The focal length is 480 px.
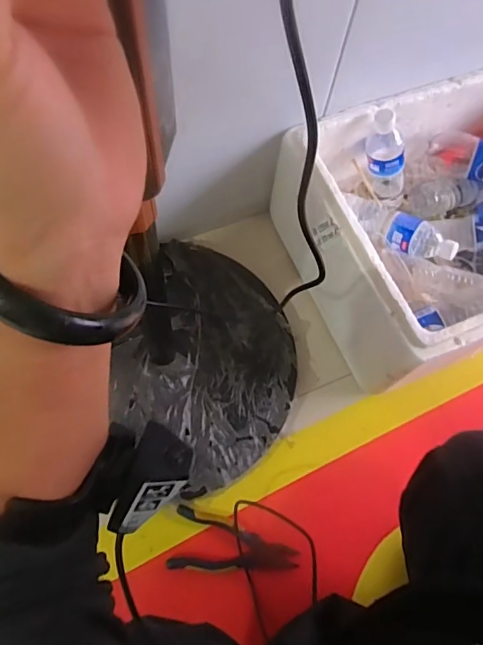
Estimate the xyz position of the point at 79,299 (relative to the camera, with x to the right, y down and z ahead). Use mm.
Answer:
(-56, -8, 165)

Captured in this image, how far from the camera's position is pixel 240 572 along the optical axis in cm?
73.4

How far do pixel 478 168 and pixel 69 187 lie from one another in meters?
0.91

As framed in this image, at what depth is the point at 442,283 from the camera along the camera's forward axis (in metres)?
0.86

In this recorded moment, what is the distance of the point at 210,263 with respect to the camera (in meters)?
0.90

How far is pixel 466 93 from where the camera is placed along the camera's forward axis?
85.8 centimetres

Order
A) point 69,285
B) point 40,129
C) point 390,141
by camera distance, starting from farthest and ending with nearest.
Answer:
point 390,141 > point 69,285 > point 40,129

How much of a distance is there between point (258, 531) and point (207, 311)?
0.36 metres

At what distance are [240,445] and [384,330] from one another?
0.28m

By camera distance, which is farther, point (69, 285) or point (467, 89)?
point (467, 89)

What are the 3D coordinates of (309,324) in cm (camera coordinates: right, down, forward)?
(12.4, 0.4, 89.2)

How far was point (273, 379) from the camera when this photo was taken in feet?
2.63

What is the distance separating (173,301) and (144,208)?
1.383 feet

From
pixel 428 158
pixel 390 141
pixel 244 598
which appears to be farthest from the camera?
pixel 428 158

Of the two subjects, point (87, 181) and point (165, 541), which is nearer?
point (87, 181)

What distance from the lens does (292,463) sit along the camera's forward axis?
0.81 meters

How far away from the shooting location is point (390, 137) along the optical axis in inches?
31.95

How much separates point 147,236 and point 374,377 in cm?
47.1

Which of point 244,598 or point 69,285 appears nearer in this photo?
point 69,285

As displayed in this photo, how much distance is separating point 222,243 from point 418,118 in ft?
1.39

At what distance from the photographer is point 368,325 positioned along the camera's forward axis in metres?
0.73

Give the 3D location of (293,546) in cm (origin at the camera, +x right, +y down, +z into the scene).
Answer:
(7.9, 34.0, 74.8)

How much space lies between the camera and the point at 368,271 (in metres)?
0.67
